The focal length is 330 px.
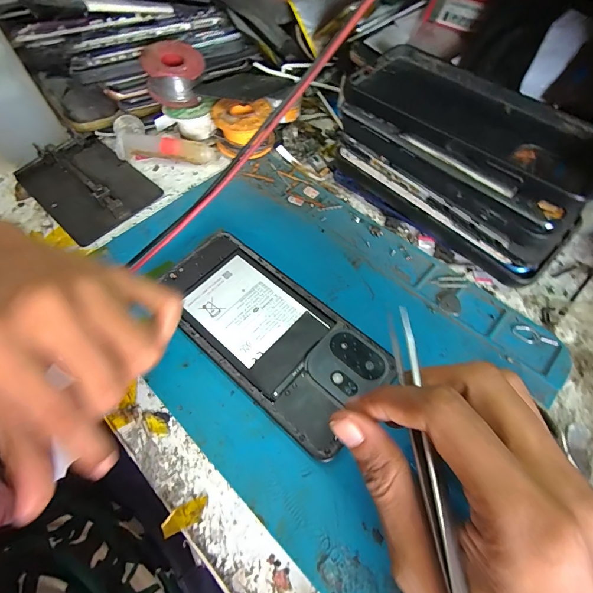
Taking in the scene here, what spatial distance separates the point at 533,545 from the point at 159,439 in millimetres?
173

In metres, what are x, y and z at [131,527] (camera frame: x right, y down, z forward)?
(-0.200, 0.280, 0.404)

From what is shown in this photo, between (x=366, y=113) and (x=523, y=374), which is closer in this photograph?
(x=523, y=374)

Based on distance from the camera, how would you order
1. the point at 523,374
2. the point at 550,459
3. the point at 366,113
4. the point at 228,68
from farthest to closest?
the point at 228,68, the point at 366,113, the point at 523,374, the point at 550,459

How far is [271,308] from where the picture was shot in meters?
0.220

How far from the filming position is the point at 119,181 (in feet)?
0.973

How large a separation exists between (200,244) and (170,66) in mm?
172

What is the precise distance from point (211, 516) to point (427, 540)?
10.8cm

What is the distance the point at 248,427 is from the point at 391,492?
0.094 m

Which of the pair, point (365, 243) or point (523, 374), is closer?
point (523, 374)

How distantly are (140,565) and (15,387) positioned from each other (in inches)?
13.78

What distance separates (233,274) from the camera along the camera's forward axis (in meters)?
0.235

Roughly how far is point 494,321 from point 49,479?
0.260m

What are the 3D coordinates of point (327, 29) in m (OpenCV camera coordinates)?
(0.030, -0.257, 0.321)

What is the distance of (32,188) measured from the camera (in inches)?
11.67

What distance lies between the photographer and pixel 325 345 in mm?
205

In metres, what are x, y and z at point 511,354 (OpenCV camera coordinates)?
(0.135, 0.037, 0.210)

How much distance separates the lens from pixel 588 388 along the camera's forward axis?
20.0 cm

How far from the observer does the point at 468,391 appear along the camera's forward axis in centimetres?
12.6

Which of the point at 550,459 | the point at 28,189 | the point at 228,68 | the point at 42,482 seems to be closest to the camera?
the point at 550,459

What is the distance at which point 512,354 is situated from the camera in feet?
0.688

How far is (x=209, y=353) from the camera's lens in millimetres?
205

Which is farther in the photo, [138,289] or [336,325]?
[336,325]
